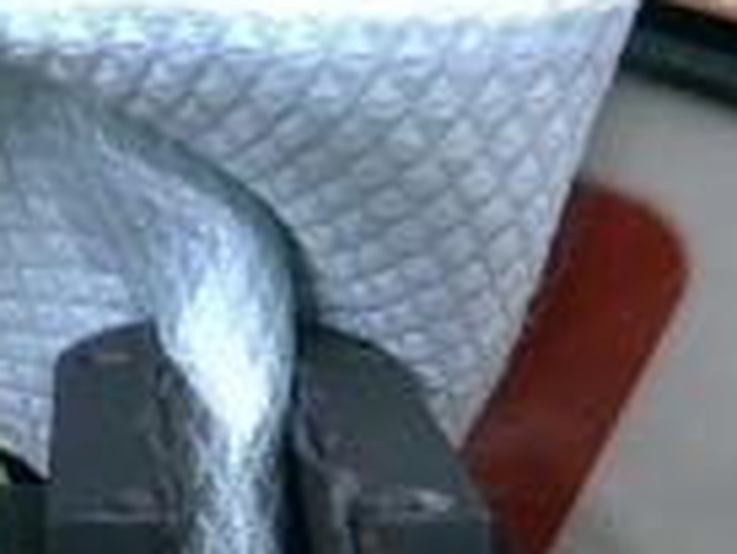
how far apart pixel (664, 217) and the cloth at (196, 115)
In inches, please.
1.3 in

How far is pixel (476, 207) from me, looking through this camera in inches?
3.4 in

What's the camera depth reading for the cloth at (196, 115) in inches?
3.3 in

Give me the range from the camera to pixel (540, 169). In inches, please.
3.3 in

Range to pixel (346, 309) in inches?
3.7 in

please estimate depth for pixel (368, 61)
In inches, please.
3.2 in

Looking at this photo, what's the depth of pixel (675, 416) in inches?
4.2 in

